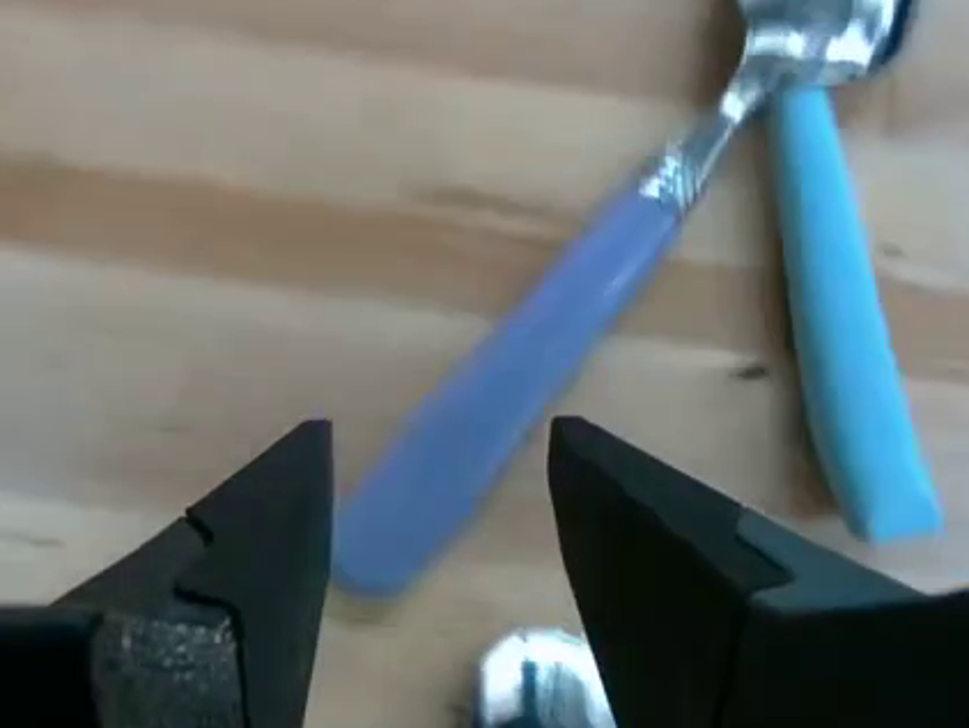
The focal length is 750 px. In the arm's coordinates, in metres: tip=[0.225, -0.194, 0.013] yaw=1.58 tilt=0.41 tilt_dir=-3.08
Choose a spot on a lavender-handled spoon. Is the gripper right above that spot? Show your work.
Lavender-handled spoon: pixel (547, 345)
Where the gripper would land: (435, 431)
Offset right in the picture ~ 0.020 m
Offset up in the picture ~ 0.016 m
Picture right, in the arm's axes = (cos(yaw), sin(yaw)) = (cos(1.58), sin(1.58)) = (-0.009, 1.000)
Picture up, in the arm's axes = (-sin(yaw), cos(yaw)) = (-1.000, -0.009)
Move = offset right * picture right + offset up * picture up = 0.020 * (-0.009, 1.000) + 0.016 * (-1.000, -0.009) = (-0.016, 0.020) m
Target = tip + move = (0.225, -0.194) + (-0.016, 0.020) = (0.209, -0.174) m
Distance to move = sqrt((-0.016)**2 + 0.020**2) = 0.026 m
Lined up (within 0.02 m)? 0.026 >= 0.02, so no
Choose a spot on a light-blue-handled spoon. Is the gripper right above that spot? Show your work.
Light-blue-handled spoon: pixel (832, 345)
Where the gripper would land: (435, 431)
Offset right in the picture ~ 0.072 m
Offset up in the picture ~ 0.015 m
Picture right, in the arm's axes = (cos(yaw), sin(yaw)) = (cos(1.58), sin(1.58)) = (-0.009, 1.000)
Picture up, in the arm's axes = (-sin(yaw), cos(yaw)) = (-1.000, -0.009)
Move = offset right * picture right + offset up * picture up = 0.072 * (-0.009, 1.000) + 0.015 * (-1.000, -0.009) = (-0.016, 0.072) m
Target = tip + move = (0.225, -0.194) + (-0.016, 0.072) = (0.209, -0.122) m
Distance to move = sqrt((-0.016)**2 + 0.072**2) = 0.074 m
Lined up (within 0.02 m)? 0.074 >= 0.02, so no
